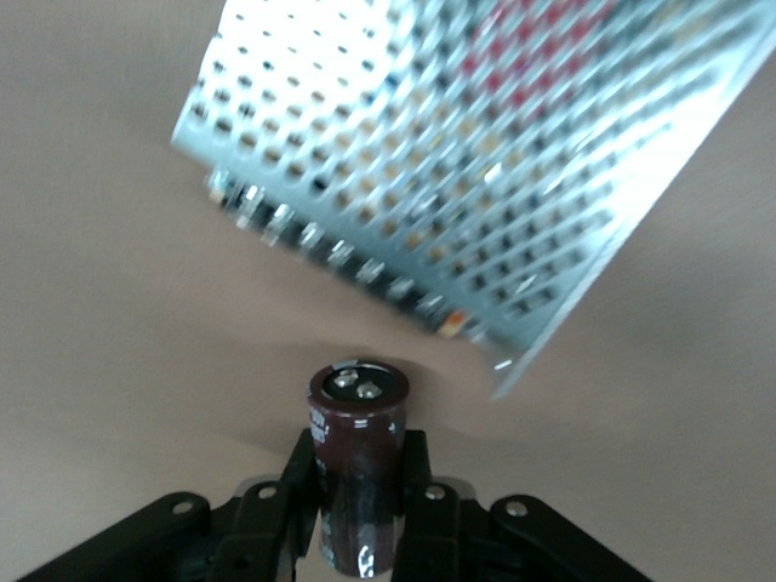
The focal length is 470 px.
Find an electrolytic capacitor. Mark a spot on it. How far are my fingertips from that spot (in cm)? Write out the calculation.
Where the fingertips would meet: pixel (362, 473), depth ≈ 16.4 cm
Electrolytic capacitor: pixel (357, 467), depth ≈ 13.4 cm
Ahead = object depth - fingertip depth = 13.4 - 16.4 = -3.0 cm
Right of the fingertips ≈ 0.0 cm
Down from the fingertips ≈ -1.3 cm
Distance = sqrt(ahead^2 + right^2 + down^2) = sqrt((-3.0)^2 + 0.0^2 + (-1.3)^2) = 3.3 cm
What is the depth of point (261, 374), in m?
0.16
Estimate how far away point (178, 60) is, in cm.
13.2
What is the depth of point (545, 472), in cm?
16.7
